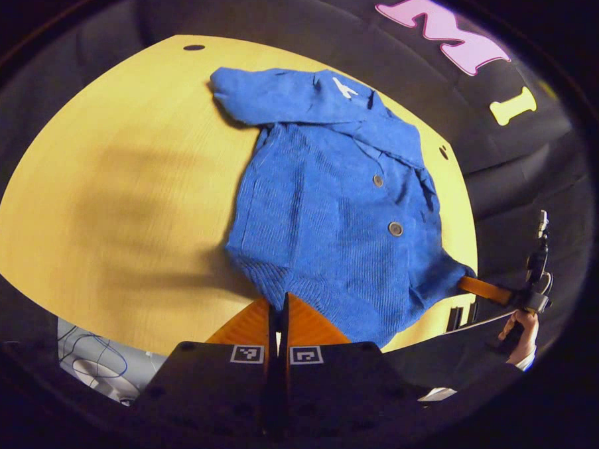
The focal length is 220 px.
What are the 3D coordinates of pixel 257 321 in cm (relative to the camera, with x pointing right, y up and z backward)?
(-2.2, -6.0, -10.4)

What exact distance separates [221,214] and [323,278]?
0.14 m

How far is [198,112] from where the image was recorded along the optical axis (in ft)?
0.79

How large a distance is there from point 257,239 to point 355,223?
0.13 m

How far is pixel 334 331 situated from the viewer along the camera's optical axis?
0.10 metres

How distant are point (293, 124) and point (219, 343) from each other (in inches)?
12.21

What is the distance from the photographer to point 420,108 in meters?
0.55

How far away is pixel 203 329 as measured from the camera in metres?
0.17

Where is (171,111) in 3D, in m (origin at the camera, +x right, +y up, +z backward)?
(-0.180, 0.188, -0.225)

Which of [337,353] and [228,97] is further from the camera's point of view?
[228,97]

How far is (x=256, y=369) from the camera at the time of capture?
0.06 metres

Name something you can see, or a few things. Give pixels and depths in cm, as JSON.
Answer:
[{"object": "blue corduroy button-front shirt", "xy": [344, 199], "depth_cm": 28.3}, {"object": "round wooden table", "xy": [119, 199], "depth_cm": 17.1}]

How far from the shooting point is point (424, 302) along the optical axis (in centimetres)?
25.7

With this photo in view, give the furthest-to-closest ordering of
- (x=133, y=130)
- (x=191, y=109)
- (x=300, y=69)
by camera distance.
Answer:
(x=300, y=69) > (x=191, y=109) > (x=133, y=130)

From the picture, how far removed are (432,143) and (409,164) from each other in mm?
340

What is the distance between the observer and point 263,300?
0.13 meters

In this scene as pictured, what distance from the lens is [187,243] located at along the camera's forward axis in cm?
19.3

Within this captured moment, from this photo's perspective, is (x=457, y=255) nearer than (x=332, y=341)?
No
